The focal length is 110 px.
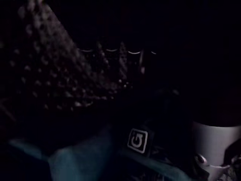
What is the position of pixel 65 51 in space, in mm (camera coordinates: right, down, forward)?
(-30, -22, 58)

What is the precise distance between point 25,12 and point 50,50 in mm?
18

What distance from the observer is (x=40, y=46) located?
0.05 m

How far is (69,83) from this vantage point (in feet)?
0.24

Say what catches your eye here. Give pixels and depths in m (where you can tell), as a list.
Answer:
- teal cloth (76, 160)
- perforated drum wall (57, 75): 0.061 m

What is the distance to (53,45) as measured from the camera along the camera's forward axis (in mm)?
59

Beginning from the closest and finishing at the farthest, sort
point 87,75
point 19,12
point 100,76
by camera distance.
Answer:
1. point 19,12
2. point 87,75
3. point 100,76

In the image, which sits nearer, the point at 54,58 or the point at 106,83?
the point at 54,58

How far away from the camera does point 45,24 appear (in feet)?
0.17

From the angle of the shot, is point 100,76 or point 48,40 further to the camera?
point 100,76

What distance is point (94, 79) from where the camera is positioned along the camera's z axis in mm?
75

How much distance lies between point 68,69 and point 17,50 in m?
0.02

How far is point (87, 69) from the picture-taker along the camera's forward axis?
82 millimetres

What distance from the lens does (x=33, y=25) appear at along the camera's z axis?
1.92 inches

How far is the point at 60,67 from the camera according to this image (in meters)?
0.06

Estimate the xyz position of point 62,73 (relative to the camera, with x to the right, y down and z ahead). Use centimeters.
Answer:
(-3.3, -1.1, 6.1)
